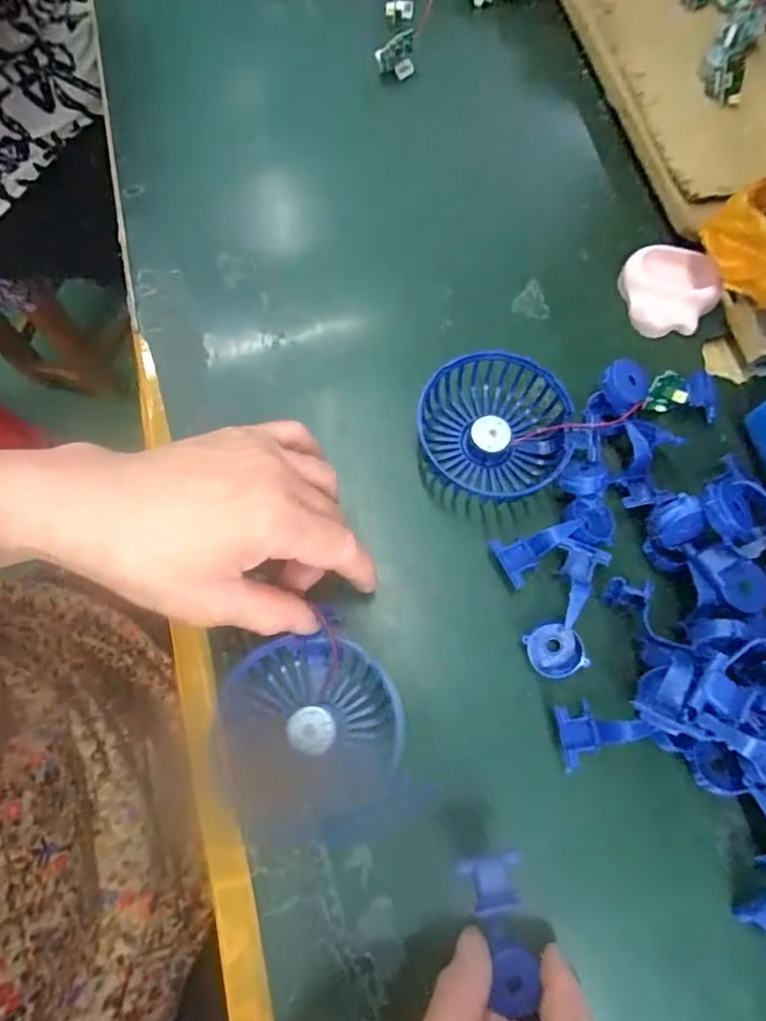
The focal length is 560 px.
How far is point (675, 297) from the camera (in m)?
0.358
